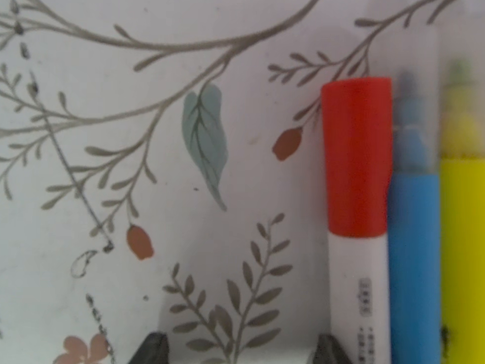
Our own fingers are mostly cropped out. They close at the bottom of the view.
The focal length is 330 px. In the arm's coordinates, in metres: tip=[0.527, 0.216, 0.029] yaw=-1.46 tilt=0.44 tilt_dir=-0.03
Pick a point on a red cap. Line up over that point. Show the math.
Red cap: pixel (355, 101)
Going straight down, the gripper lands at: (236, 342)
Gap right in the image: about 0.029 m
Gap up in the image: about 0.066 m
Image right, in the arm's axes = (cos(yaw), sin(yaw)) = (cos(-1.46), sin(-1.46)) = (0.111, -0.994)
Image up, in the arm's axes = (-sin(yaw), cos(yaw)) = (0.994, 0.111)
Move = gap right * image right + gap up * image up = 0.029 * (0.111, -0.994) + 0.066 * (0.994, 0.111) = (0.069, -0.022) m
New position = tip + move = (0.527, 0.216) + (0.069, -0.022) = (0.596, 0.194) m
Length of the move = sqrt(0.069^2 + (-0.022)^2) = 0.072 m
Lined up already (within 0.02 m)? 0.072 >= 0.02, so no
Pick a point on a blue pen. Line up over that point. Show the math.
Blue pen: pixel (410, 245)
Going straight down, the gripper lands at: (236, 342)
Gap right in the image: about 0.046 m
Gap up in the image: about 0.030 m
Image right, in the arm's axes = (cos(yaw), sin(yaw)) = (cos(-1.46), sin(-1.46)) = (0.111, -0.994)
Image up, in the arm's axes = (-sin(yaw), cos(yaw)) = (0.994, 0.111)
Move = gap right * image right + gap up * image up = 0.046 * (0.111, -0.994) + 0.030 * (0.994, 0.111) = (0.035, -0.042) m
New position = tip + move = (0.527, 0.216) + (0.035, -0.042) = (0.562, 0.174) m
Length of the move = sqrt(0.035^2 + (-0.042)^2) = 0.055 m
Lined up already (within 0.02 m)? 0.055 >= 0.02, so no
